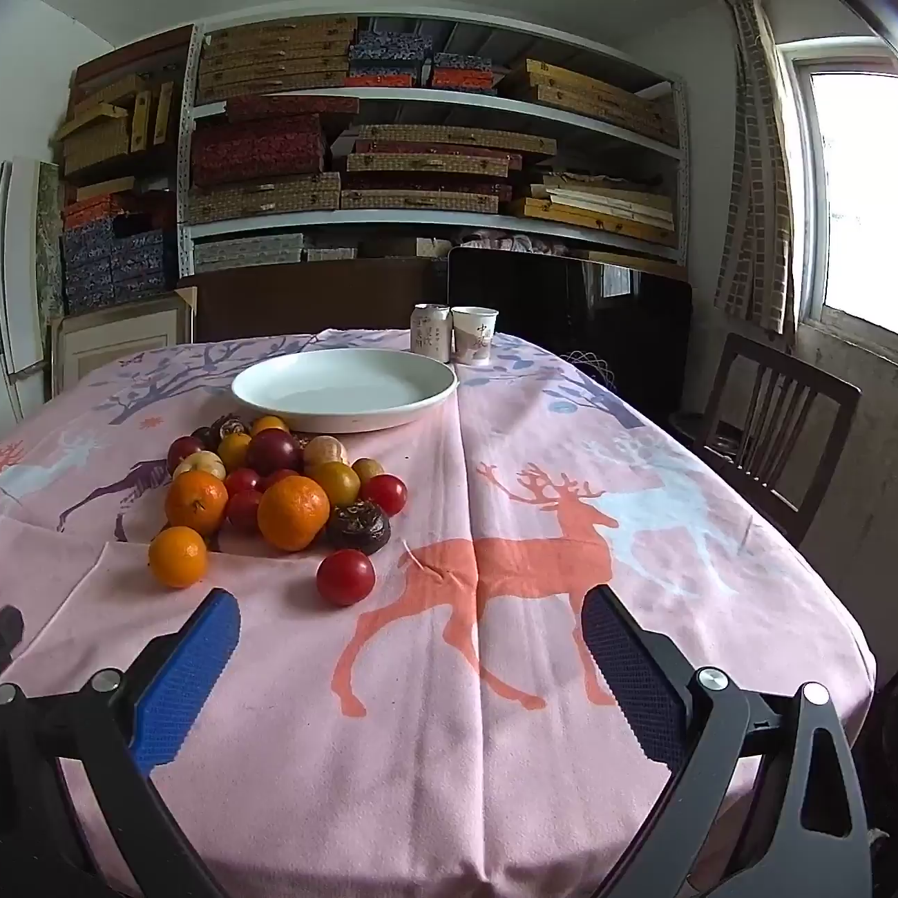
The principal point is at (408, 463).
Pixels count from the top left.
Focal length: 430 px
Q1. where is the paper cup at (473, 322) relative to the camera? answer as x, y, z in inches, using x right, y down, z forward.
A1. (3.5, -8.7, 23.8)

